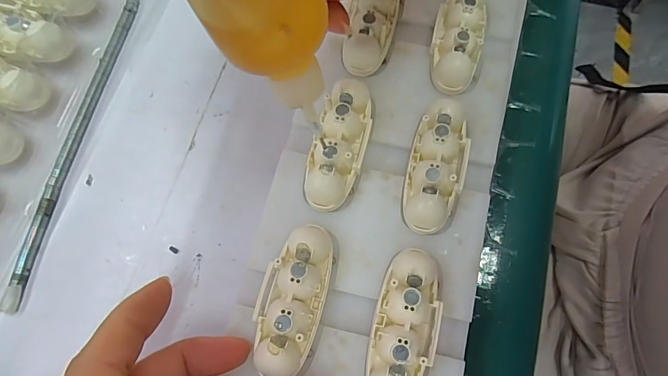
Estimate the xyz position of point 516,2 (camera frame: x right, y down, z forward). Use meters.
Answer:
(0.099, -0.100, 0.222)

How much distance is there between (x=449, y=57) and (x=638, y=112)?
330 mm

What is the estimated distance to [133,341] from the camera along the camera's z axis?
0.437 ft

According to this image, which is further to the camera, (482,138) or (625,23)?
(625,23)

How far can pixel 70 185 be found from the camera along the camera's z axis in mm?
215

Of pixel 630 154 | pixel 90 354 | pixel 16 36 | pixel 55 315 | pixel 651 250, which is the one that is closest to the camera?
pixel 90 354

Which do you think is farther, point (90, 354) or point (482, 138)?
point (482, 138)

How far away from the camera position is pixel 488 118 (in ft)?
0.637

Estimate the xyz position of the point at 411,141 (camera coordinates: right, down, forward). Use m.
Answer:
(0.038, -0.022, 0.194)

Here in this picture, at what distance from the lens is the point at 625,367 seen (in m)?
0.301

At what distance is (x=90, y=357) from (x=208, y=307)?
67 mm

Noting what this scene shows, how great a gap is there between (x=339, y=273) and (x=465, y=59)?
116 millimetres

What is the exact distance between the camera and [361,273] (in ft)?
0.569

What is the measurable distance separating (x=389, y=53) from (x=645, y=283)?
10.93 inches

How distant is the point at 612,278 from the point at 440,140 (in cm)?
25.3

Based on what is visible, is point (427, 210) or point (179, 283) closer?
point (427, 210)

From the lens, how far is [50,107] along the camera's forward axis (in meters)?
0.232

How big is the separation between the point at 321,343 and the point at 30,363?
13.3cm

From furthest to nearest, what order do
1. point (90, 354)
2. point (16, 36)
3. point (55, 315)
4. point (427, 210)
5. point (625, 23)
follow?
point (625, 23) → point (16, 36) → point (55, 315) → point (427, 210) → point (90, 354)

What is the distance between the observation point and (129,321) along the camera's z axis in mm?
138

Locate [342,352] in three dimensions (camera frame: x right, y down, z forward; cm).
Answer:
(0.4, 6.8, 16.1)

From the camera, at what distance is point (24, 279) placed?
196 millimetres

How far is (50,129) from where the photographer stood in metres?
0.226
